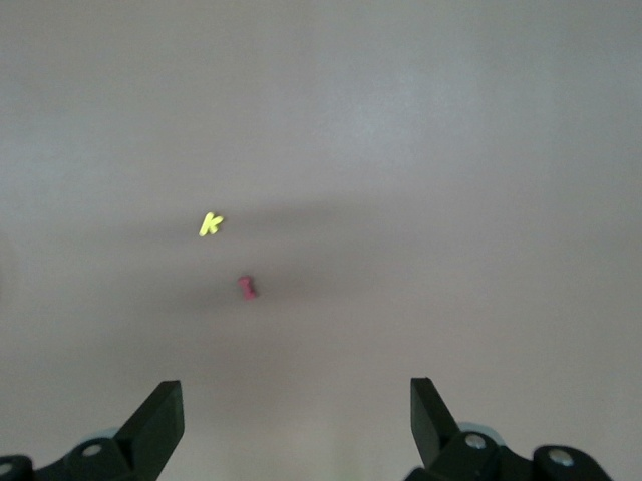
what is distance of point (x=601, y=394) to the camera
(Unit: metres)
0.568

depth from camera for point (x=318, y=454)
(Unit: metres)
0.605

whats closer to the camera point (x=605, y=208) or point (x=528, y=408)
point (x=605, y=208)

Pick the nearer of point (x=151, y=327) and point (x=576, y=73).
point (x=576, y=73)

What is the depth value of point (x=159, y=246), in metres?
0.524

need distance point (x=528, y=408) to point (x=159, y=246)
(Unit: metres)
0.581

